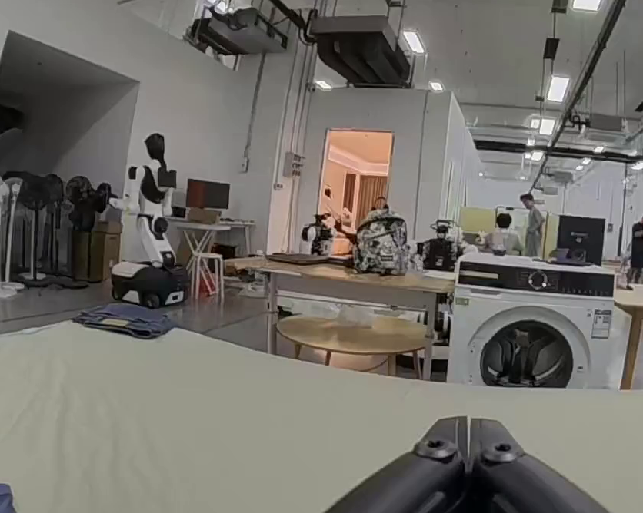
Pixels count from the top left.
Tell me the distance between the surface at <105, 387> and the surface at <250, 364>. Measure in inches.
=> around 15.7 inches
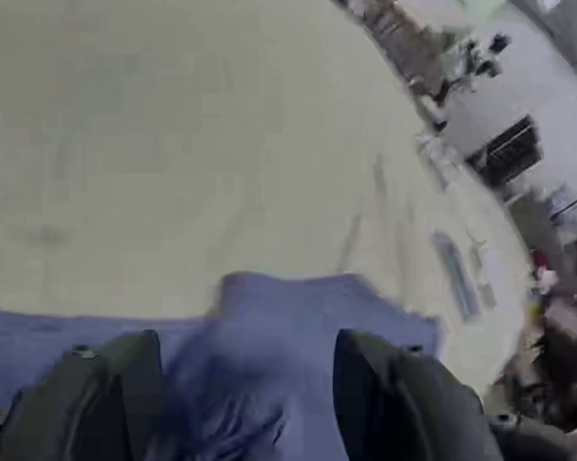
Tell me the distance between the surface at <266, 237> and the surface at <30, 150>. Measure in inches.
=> around 6.6 inches
